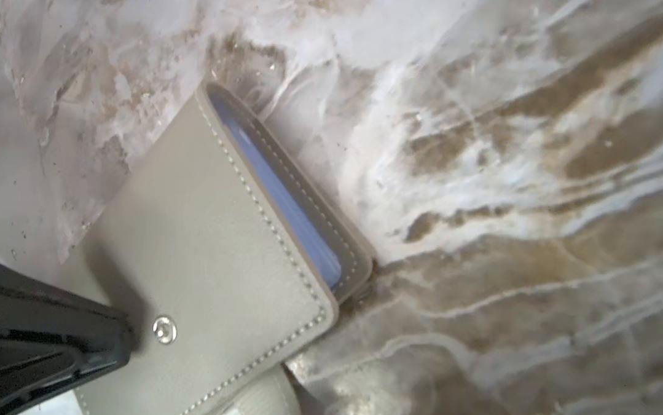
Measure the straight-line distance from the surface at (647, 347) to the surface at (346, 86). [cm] 8.9cm
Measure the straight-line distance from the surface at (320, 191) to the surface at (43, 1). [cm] 17.2cm
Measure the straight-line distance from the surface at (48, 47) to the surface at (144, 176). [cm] 11.3cm
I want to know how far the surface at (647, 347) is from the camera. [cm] 9.5cm
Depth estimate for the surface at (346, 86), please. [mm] 124mm
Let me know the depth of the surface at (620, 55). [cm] 10.2cm
